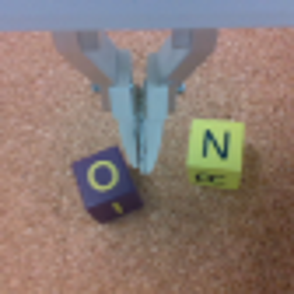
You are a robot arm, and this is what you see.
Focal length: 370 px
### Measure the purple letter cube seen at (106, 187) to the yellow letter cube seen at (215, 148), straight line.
Roughly 0.073 metres.

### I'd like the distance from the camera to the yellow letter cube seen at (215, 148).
Roughly 0.235 metres.

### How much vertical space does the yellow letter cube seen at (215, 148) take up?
Roughly 0.034 metres.

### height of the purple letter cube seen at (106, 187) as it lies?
Roughly 0.034 metres.

